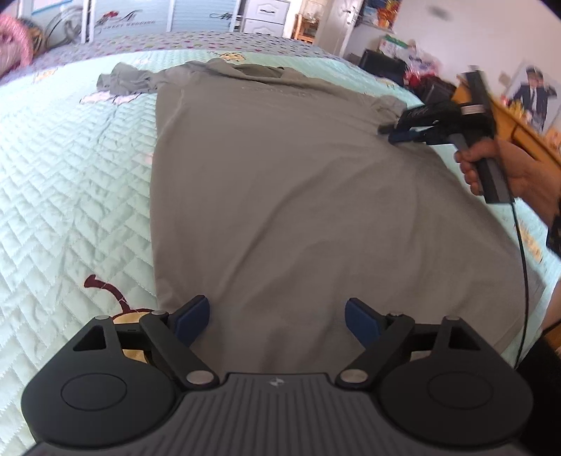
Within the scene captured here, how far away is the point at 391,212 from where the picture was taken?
0.781 ft

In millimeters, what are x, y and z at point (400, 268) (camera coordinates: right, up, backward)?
(99, -24, -191)

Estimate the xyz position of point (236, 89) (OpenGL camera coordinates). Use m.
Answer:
(-0.065, 0.250, -0.386)

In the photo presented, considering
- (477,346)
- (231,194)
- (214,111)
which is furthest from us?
(214,111)

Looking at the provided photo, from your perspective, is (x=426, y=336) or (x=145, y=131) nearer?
(x=426, y=336)

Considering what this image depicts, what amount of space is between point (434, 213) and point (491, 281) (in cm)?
10.4

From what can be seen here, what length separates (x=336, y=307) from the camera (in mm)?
158

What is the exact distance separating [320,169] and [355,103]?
1.059 ft

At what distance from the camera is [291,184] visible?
9.02 inches

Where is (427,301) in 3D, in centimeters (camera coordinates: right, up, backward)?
(11.8, -4.9, -17.5)

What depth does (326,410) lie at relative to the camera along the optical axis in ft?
0.166

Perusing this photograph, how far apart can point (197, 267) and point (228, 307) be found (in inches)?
1.31

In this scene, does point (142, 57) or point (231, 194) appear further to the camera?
point (142, 57)

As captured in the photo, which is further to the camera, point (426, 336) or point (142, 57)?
point (142, 57)

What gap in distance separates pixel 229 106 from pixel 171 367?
0.339m

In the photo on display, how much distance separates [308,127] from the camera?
32.5 centimetres

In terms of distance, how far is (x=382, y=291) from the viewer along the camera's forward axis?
0.568 ft

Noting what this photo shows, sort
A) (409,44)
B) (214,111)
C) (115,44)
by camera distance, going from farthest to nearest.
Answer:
1. (409,44)
2. (115,44)
3. (214,111)

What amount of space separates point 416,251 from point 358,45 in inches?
113.63

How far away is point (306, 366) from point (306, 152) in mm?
218

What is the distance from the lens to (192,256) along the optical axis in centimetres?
16.2

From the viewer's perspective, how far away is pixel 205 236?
17.4cm

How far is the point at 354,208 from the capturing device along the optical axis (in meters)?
0.227
